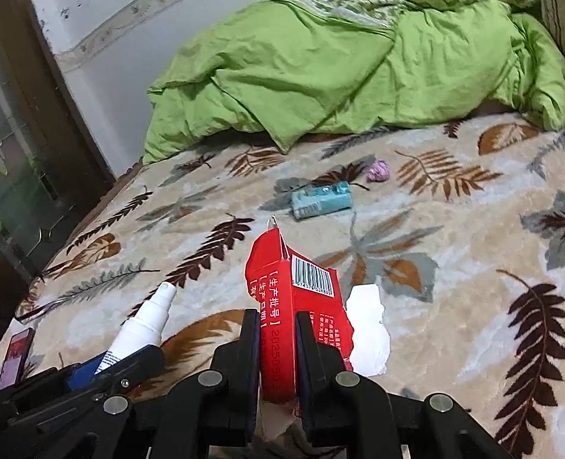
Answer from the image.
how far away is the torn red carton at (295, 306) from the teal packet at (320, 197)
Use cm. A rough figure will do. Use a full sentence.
Taking depth into account, the teal packet at (320, 197) and the torn red carton at (295, 306) are 28 cm apart.
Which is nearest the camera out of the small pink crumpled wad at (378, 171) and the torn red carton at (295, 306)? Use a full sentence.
Looking at the small pink crumpled wad at (378, 171) and the torn red carton at (295, 306), what sits nearer the lens is the torn red carton.
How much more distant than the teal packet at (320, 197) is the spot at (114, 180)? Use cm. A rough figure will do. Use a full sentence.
The spot at (114, 180) sits deeper in the scene than the teal packet at (320, 197), by 75 cm.
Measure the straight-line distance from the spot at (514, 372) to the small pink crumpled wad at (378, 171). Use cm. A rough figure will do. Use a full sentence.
The actual distance between the spot at (514, 372) and the small pink crumpled wad at (378, 171) is close to 32 cm.
